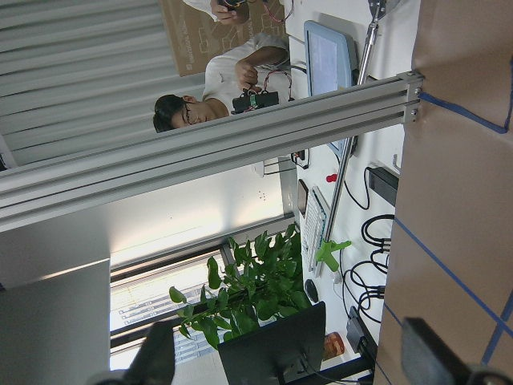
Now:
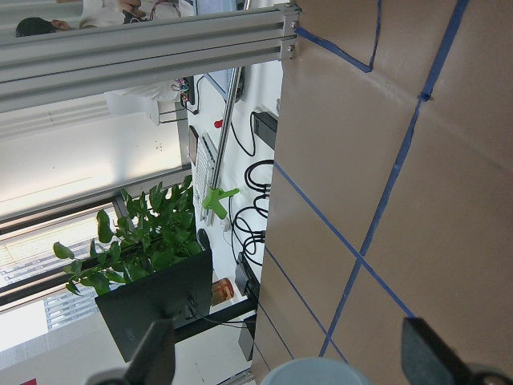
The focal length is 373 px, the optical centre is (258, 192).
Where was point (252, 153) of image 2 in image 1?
[365, 206]
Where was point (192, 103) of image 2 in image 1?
[302, 159]
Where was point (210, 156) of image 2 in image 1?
[320, 208]
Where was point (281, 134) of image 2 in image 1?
[403, 191]
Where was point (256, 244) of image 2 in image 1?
[370, 299]
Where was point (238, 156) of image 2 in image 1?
[350, 209]
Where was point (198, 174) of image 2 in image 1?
[307, 225]
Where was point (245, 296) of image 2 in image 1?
[358, 353]
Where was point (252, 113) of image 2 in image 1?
[367, 168]
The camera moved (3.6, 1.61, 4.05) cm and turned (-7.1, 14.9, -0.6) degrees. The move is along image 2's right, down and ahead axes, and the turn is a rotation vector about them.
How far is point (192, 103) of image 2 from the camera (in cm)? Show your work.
Match in image 1: (302, 159)
Lens distortion: small
With the camera's turn undone = (302, 159) rotated by (7.1, -14.9, 0.6) degrees = (205, 111)
Shift in x = 205 - 192 = 13 px
Pixels from centre = 205 - 258 = -53 px
Depth = (focal length * move right - pixels from centre * move ahead) / shift = (373 * 3.6 - (-53) * 4.05) / 13 = (1342.8 - (-214.65)) / 13 = 1557.45 / 13 = 119.8 cm
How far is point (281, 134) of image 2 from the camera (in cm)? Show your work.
Match in image 1: (403, 191)
Lens distortion: small
With the camera's turn undone = (403, 191) rotated by (7.1, -14.9, 0.6) degrees = (300, 147)
Shift in x = 300 - 281 = 19 px
Pixels from centre = 300 - 258 = 42 px
Depth = (focal length * move right - pixels from centre * move ahead) / shift = (373 * 3.6 - 42 * 4.05) / 19 = (1342.8 - 170.1) / 19 = 1172.7 / 19 = 61.7 cm
